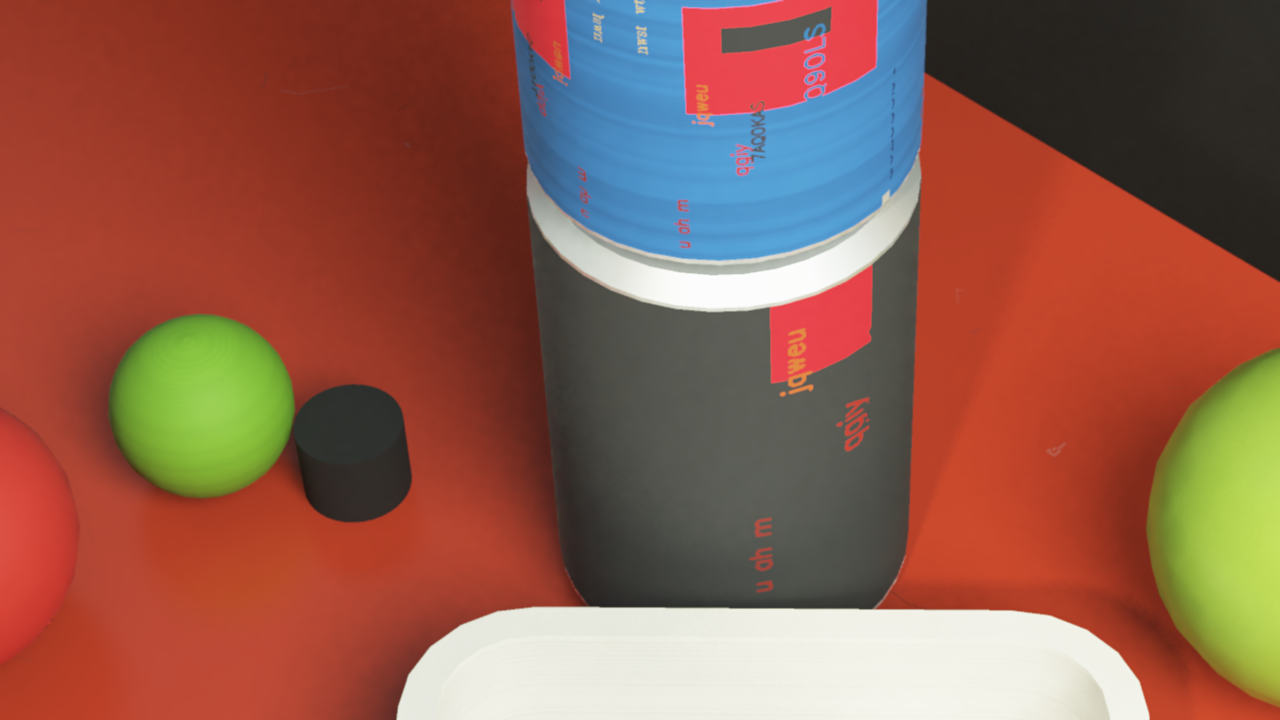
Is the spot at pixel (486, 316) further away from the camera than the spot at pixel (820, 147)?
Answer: yep
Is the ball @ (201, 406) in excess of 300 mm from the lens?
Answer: yep
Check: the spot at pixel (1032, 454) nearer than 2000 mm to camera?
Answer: yep
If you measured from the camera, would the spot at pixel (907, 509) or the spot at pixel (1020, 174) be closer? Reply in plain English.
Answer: Comparing how far the spot at pixel (907, 509) and the spot at pixel (1020, 174) are from the camera, the nearer is the spot at pixel (907, 509).
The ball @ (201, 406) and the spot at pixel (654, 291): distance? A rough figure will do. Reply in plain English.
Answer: The 3D distance between the ball @ (201, 406) and the spot at pixel (654, 291) comes to 130 mm.
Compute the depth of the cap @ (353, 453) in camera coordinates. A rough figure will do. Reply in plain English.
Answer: Measured from the camera, the cap @ (353, 453) is 615 mm away.
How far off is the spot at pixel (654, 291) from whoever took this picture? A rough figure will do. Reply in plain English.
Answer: The spot at pixel (654, 291) appears at a camera distance of 519 mm.
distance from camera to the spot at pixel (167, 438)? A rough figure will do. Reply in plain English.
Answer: The spot at pixel (167, 438) is at a depth of 607 mm.
